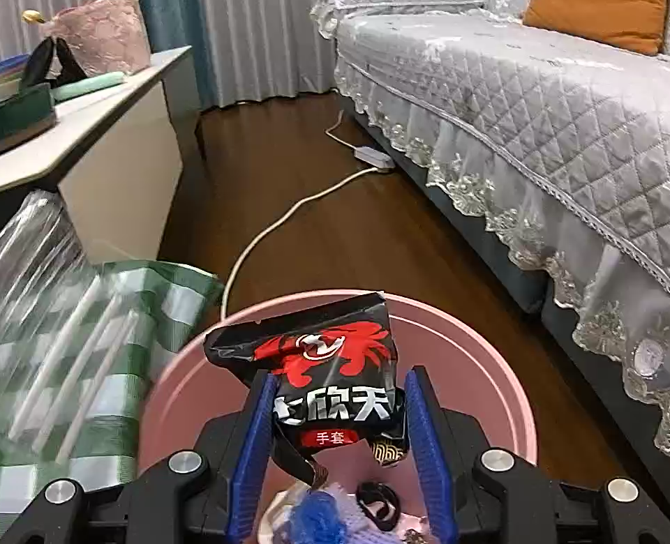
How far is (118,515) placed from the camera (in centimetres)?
6.4

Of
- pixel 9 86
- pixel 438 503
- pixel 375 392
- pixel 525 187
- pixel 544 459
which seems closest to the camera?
pixel 438 503

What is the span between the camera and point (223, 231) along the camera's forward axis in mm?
996

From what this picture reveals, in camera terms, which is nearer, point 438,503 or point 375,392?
point 438,503

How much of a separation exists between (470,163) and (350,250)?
0.324m

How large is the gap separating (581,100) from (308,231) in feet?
2.212

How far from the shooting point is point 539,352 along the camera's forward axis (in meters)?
0.602

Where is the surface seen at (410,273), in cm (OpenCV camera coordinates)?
(14.1, 0.3, 80.1)

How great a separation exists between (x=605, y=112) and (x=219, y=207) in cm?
95.3

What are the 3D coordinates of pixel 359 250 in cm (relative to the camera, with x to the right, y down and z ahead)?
(4.9, -4.4, 88.1)

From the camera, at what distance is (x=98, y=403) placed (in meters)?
0.217

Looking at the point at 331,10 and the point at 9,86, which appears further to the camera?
the point at 331,10

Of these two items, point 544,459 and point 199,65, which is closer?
point 544,459

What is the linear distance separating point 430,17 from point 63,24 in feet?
3.603

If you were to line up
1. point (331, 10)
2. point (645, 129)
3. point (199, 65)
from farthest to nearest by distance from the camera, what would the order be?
point (199, 65) > point (331, 10) > point (645, 129)

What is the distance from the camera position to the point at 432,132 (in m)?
0.791

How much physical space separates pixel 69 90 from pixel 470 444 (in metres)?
0.812

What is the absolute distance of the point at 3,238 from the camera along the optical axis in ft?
0.441

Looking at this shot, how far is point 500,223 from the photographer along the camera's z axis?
59.3cm

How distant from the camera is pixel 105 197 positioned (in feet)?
1.375

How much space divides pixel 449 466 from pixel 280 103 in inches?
83.92

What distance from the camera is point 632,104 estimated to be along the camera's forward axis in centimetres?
32.1

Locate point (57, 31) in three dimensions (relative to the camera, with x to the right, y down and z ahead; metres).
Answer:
(-0.565, -0.492, 0.635)
